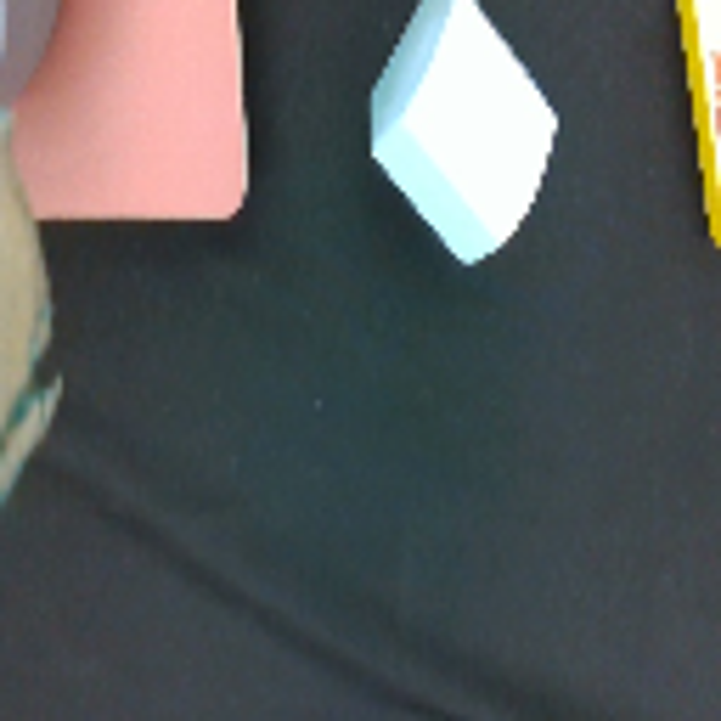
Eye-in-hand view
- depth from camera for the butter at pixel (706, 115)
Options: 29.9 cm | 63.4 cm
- 29.9 cm
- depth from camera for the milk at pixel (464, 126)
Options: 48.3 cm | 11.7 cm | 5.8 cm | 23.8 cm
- 23.8 cm
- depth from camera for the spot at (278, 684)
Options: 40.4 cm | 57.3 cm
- 40.4 cm
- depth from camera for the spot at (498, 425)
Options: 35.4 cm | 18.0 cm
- 35.4 cm
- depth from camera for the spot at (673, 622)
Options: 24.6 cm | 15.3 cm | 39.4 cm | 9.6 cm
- 39.4 cm
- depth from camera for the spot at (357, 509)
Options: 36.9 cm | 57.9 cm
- 36.9 cm
